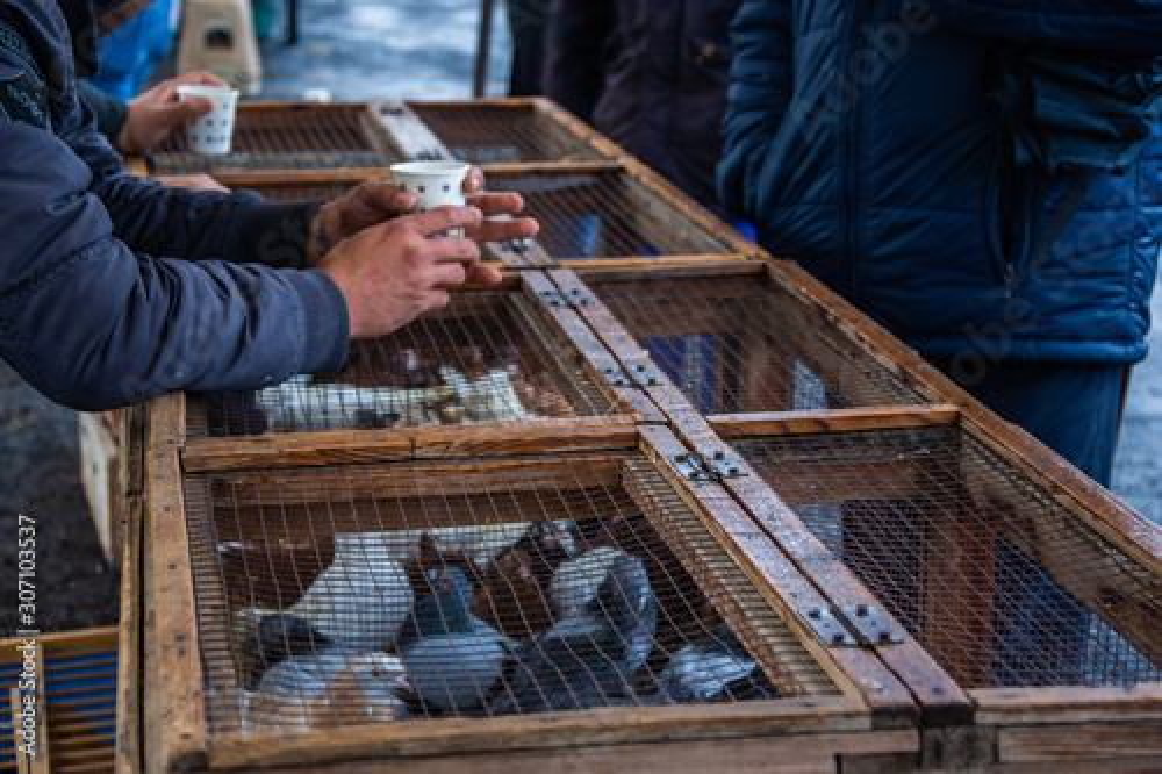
The white paper cup near x=433, y=184 length? In m, please. Answer in JSON. -> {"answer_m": 0.08}
Quick one: depth of the white paper cup near x=433, y=184? In m, please. Answer in JSON. -> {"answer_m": 1.80}
